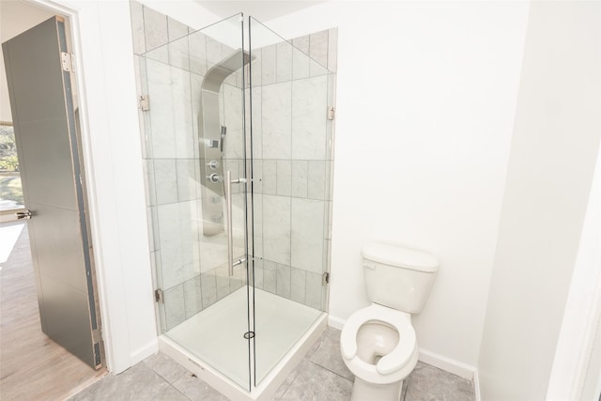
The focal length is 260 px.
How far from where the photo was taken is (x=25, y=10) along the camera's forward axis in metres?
1.90

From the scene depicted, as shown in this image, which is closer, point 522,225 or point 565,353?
point 565,353

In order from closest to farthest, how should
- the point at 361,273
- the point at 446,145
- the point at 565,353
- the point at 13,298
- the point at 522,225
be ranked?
1. the point at 565,353
2. the point at 522,225
3. the point at 446,145
4. the point at 361,273
5. the point at 13,298

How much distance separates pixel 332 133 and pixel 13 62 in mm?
2091

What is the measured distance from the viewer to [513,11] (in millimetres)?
1317

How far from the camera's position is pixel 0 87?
414cm

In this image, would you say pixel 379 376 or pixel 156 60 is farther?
pixel 156 60

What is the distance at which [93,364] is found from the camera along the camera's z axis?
162 cm

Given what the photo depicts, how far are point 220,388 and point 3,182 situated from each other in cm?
658

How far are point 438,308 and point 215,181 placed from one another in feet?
5.44

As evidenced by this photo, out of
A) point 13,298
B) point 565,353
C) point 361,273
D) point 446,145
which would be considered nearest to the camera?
point 565,353

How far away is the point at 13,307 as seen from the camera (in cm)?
232

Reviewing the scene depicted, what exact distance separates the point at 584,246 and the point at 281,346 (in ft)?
5.23

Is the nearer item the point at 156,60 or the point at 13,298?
the point at 156,60

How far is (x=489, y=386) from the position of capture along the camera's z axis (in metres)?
1.29

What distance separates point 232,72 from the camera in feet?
4.59

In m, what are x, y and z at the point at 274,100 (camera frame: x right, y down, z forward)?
(-0.17, -0.66, 1.75)

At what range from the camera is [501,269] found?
132 centimetres

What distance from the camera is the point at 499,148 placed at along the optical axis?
56.4 inches

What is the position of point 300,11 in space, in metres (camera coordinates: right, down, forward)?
(0.00, -1.39, 1.93)

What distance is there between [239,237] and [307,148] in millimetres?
830

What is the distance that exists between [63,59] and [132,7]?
1.59 ft

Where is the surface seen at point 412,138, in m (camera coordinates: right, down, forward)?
(0.71, -0.39, 1.65)
